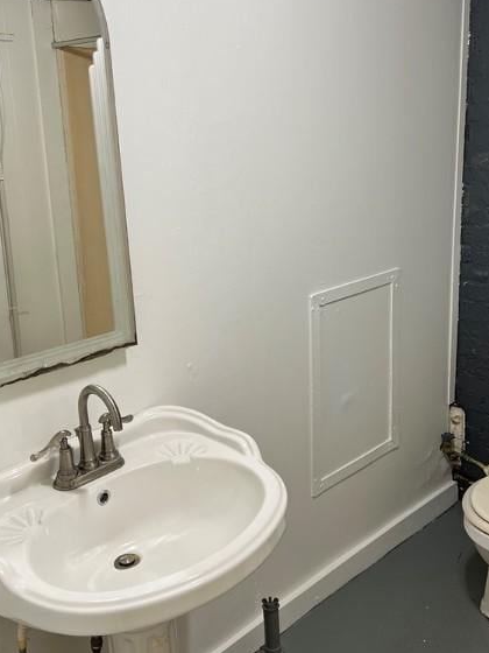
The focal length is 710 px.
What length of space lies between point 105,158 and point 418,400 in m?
1.57

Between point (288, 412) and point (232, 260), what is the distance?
525 mm

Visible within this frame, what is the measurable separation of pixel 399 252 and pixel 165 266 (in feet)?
3.22

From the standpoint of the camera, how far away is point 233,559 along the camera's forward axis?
1.26 metres

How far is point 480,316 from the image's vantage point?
265 centimetres

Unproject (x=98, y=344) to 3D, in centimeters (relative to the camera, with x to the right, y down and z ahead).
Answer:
(-33, 4, 160)

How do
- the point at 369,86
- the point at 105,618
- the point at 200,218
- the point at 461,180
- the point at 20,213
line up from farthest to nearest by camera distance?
the point at 461,180 > the point at 369,86 > the point at 200,218 > the point at 20,213 > the point at 105,618

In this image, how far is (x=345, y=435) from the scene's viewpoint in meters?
2.31

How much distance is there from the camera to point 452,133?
248cm

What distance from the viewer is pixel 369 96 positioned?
2.11 m

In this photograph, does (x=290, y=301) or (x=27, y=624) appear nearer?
(x=27, y=624)

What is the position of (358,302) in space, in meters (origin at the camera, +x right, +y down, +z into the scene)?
(0.36, -0.08, 2.24)

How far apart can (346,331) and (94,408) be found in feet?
2.93

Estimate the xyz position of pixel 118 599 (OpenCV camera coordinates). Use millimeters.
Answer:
(-205, 444, 1174)

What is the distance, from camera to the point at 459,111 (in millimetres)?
2484

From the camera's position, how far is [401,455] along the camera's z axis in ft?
8.47

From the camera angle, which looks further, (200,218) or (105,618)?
(200,218)

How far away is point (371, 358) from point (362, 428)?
240mm

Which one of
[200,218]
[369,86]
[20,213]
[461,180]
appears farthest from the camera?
[461,180]

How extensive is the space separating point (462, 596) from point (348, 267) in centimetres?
116

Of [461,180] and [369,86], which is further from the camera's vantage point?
[461,180]

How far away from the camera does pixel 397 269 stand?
2372 millimetres

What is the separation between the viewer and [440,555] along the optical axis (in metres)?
2.55
